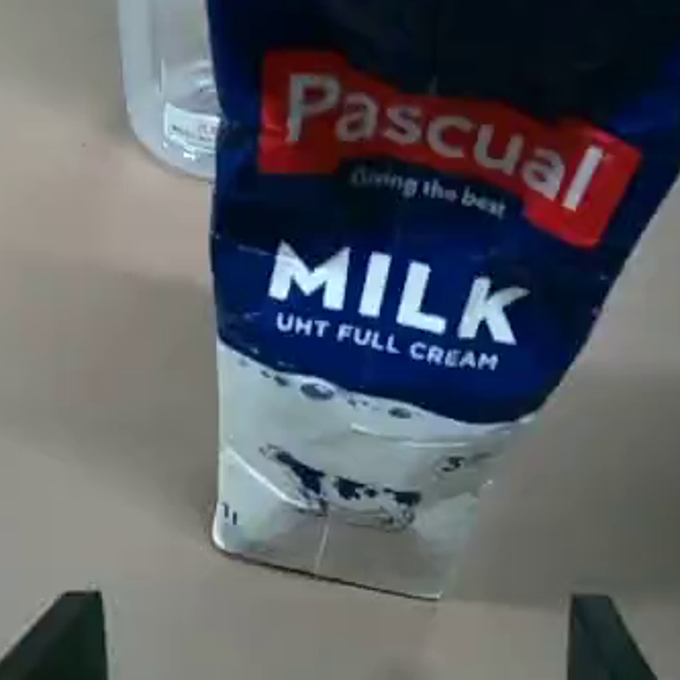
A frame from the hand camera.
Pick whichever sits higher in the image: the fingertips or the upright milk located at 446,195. the upright milk located at 446,195
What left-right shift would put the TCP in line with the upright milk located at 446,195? 2cm to the right
